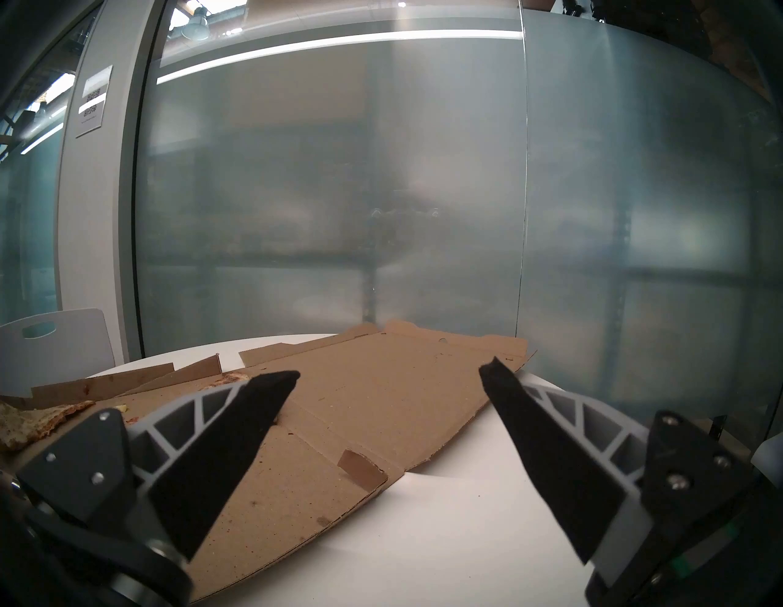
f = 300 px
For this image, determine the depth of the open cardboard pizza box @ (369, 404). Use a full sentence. The depth of the open cardboard pizza box @ (369, 404) is 44.3 centimeters.
